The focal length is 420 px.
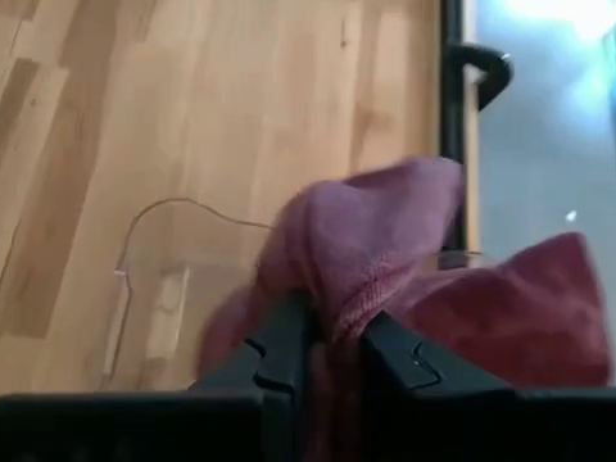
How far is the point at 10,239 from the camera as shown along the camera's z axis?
1.016ft

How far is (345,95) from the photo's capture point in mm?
432

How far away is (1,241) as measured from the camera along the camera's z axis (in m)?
0.307

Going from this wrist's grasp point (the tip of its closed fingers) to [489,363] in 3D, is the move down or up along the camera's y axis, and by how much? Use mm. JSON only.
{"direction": "down", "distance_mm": 59}

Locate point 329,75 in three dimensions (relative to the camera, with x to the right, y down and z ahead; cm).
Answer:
(2.2, -16.2, 43.3)

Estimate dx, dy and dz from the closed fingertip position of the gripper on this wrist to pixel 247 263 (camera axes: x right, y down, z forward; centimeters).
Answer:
(-5.7, 0.9, 24.6)

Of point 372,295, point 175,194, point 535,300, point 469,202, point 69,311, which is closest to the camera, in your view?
point 372,295

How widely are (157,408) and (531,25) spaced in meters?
2.319

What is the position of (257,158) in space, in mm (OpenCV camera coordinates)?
(-48, -67, 386)

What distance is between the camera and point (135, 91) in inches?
14.65

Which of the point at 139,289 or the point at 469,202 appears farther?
the point at 469,202

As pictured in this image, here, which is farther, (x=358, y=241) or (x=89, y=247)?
(x=89, y=247)

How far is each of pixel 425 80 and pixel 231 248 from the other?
288 millimetres

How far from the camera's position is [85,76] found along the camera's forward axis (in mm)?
363

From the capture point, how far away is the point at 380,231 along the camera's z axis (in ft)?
0.354

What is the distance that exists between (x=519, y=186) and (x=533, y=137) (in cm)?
24.4

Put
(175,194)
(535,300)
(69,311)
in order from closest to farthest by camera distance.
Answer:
(535,300)
(69,311)
(175,194)

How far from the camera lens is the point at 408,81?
0.458 meters

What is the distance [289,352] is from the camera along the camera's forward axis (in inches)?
2.74

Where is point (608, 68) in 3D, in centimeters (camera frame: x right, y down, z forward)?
(135.7, -73.4, 194.0)

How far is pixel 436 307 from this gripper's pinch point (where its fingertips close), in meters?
0.167

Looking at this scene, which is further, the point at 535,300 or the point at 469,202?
the point at 469,202

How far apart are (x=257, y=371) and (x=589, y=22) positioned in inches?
100.19

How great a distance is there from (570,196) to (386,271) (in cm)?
187.4

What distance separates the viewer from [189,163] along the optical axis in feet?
1.203

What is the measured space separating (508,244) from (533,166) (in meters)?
0.363

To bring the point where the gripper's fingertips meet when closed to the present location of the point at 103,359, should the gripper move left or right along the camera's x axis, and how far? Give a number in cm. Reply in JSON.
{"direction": "left", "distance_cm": 16.0}
